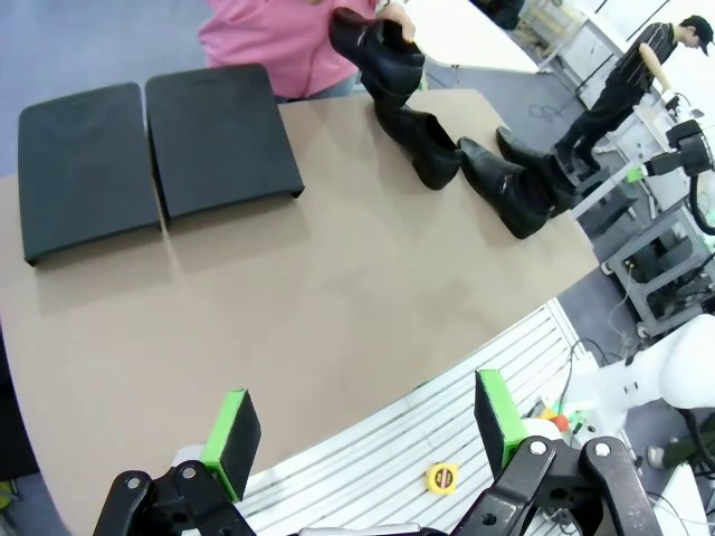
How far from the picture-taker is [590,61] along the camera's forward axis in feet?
10.747

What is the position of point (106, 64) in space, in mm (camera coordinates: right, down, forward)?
(-1348, -1126, 1676)

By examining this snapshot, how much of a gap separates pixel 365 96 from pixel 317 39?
205mm

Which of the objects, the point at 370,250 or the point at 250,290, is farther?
the point at 370,250

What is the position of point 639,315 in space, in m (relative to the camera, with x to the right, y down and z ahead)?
(1.899, 0.278, 2.285)

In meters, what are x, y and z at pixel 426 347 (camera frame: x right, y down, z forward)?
(0.110, 0.119, 0.645)

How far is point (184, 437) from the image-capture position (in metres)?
0.468

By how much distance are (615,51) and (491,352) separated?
117.02 inches

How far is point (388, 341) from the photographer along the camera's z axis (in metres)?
0.629

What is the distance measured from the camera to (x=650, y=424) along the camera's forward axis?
1972 millimetres

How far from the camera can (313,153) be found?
0.743 metres

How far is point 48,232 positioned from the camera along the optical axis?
1.451 ft

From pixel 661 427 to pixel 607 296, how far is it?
985mm

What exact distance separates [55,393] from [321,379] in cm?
38.3

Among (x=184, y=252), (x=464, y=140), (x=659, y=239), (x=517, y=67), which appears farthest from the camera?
(x=659, y=239)

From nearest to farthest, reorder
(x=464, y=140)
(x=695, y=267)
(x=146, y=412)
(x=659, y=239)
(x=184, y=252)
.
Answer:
(x=146, y=412), (x=184, y=252), (x=464, y=140), (x=695, y=267), (x=659, y=239)

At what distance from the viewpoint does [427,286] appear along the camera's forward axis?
69.8cm

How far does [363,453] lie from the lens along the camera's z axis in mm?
672

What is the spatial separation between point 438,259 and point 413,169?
0.209 meters

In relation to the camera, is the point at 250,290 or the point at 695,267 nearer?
the point at 250,290

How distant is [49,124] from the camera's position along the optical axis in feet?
1.491

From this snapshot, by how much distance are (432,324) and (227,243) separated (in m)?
0.357
